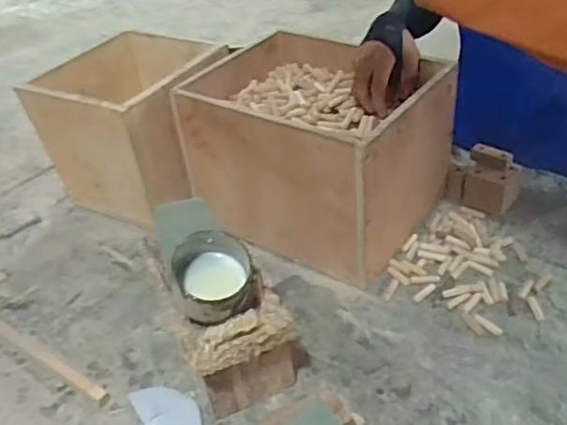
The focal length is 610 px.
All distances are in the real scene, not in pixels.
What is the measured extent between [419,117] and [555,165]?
36.0 centimetres

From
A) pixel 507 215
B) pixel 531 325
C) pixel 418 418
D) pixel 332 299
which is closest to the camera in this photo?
pixel 418 418

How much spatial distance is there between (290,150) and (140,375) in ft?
1.133

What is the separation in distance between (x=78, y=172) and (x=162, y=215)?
0.392 meters

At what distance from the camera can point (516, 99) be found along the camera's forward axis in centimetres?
103.0

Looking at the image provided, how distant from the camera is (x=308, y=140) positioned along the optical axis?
75.7cm

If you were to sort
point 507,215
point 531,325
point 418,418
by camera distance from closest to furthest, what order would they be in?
point 418,418
point 531,325
point 507,215

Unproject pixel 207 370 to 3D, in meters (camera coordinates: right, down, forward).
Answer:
(-0.077, 0.161, 0.622)

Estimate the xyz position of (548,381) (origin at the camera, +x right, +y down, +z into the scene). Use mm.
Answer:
(311, 199, 710)

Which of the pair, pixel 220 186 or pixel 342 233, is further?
pixel 220 186

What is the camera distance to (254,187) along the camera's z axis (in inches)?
34.66

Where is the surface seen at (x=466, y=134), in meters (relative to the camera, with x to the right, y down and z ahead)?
(0.337, -0.144, 1.119)

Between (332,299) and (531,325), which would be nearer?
(531,325)

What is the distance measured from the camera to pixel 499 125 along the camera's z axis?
1.070 metres

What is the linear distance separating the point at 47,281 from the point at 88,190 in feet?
0.571

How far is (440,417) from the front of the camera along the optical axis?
2.245ft

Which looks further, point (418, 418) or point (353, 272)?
point (353, 272)

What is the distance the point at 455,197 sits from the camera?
100.6 centimetres

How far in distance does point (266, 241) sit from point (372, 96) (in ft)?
0.878

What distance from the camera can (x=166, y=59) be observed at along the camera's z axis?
1.110m

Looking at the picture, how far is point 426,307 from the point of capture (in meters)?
0.809

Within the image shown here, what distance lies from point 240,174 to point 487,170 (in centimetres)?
39.1

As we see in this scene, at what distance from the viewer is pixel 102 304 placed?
0.891m
